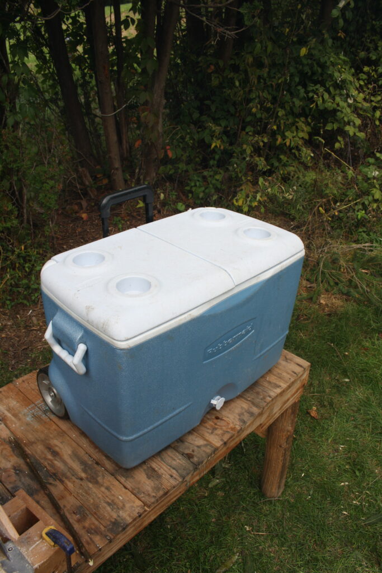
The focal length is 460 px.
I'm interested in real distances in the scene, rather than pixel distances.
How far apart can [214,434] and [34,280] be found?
5.84 ft

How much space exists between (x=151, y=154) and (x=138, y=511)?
9.02ft

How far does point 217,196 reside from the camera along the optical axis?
3.70m

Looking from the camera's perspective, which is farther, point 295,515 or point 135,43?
point 135,43

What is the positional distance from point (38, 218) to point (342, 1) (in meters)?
2.73

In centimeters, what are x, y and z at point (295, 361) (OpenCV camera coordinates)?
(38, 28, 171)

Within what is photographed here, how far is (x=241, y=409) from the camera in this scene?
1460 millimetres

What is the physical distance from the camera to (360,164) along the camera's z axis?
3.97 metres

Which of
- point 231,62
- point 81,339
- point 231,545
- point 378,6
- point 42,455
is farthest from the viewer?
point 378,6

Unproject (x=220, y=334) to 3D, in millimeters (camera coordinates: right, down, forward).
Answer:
(75, 123, 1196)

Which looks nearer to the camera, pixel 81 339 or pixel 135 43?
pixel 81 339

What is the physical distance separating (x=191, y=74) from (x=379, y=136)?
1.72 m

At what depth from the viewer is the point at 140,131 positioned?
3408mm

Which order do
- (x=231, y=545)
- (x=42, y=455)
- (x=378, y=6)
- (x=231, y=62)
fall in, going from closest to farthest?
1. (x=42, y=455)
2. (x=231, y=545)
3. (x=231, y=62)
4. (x=378, y=6)

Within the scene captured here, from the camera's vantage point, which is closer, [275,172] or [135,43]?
[135,43]

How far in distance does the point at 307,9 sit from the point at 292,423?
11.7 ft

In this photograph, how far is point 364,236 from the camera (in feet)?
11.3

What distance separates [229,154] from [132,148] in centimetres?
83

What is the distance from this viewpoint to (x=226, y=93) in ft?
11.5

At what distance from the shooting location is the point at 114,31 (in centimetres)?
319

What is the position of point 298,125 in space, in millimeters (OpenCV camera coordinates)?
(864, -1286, 3711)

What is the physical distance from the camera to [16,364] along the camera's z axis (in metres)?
2.37

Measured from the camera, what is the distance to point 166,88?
12.2ft
